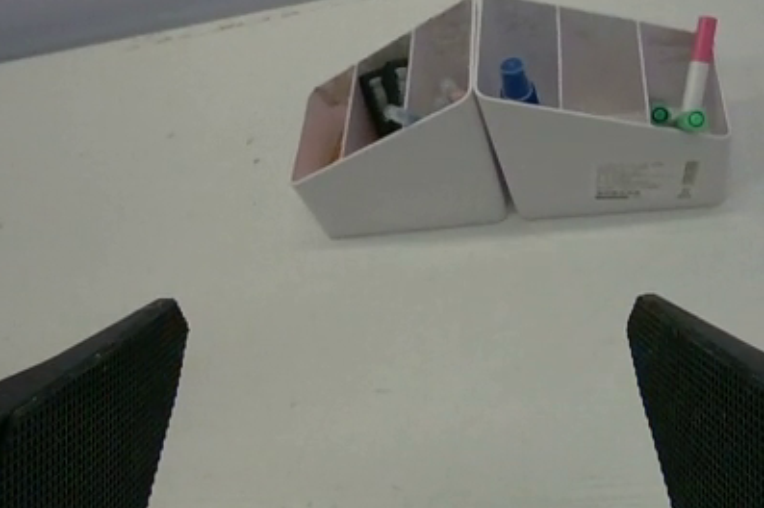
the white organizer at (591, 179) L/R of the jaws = right
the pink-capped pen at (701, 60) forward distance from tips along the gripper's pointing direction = 307 millimeters
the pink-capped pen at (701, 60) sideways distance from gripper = right 190 millimeters
